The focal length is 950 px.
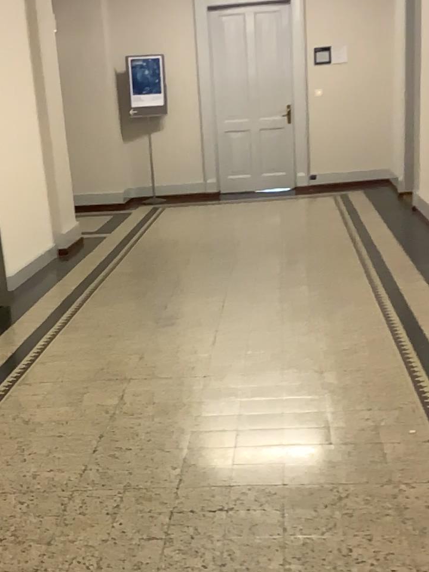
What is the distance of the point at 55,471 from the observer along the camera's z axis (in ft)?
12.4

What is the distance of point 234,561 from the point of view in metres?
2.98

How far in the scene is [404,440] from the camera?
388cm

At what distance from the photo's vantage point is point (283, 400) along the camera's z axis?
4413 millimetres

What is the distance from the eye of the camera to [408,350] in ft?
16.4

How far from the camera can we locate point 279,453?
3.82m
